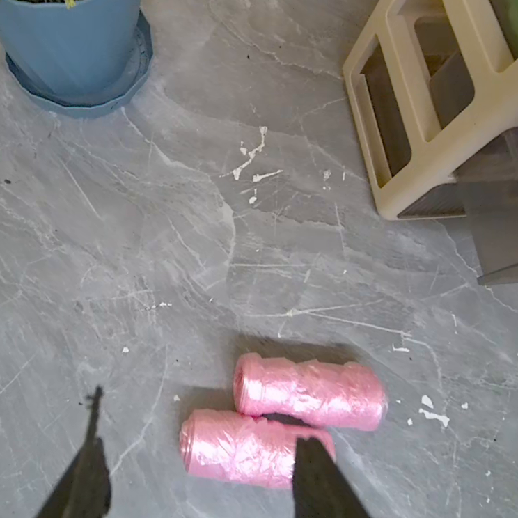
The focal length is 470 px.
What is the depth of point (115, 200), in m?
0.392
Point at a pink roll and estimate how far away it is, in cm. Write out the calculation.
Pixel: (324, 393)
Edge pixels: (235, 384), (386, 399)
Size in pixels = sqrt((386 - 235)^2 + (399 - 384)^2) = 152 px
Actual size ≈ 10.5 cm
Distance from the camera = focal length * actual size / size in pixels = 470 * 10.5 / 152 = 32.5 cm
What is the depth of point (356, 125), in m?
0.432
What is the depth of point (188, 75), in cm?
44.9
